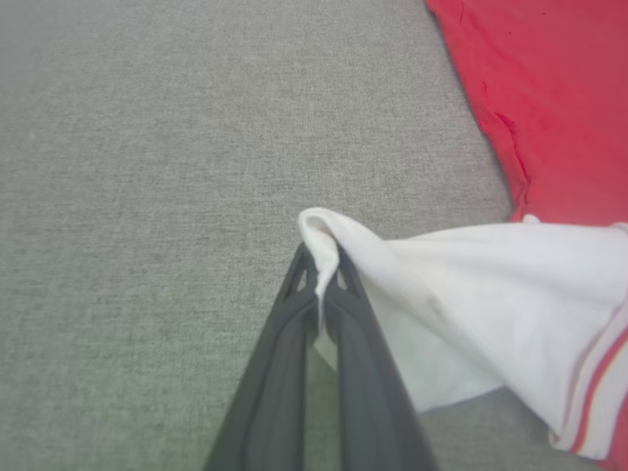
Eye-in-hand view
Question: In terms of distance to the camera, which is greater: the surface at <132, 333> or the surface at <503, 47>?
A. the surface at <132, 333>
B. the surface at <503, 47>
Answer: B. the surface at <503, 47>

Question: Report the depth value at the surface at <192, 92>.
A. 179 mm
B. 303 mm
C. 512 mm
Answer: A. 179 mm

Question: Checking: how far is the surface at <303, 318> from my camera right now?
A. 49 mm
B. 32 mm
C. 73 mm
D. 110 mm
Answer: C. 73 mm

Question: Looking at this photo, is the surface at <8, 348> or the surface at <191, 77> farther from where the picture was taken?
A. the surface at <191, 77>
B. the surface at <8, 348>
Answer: A. the surface at <191, 77>

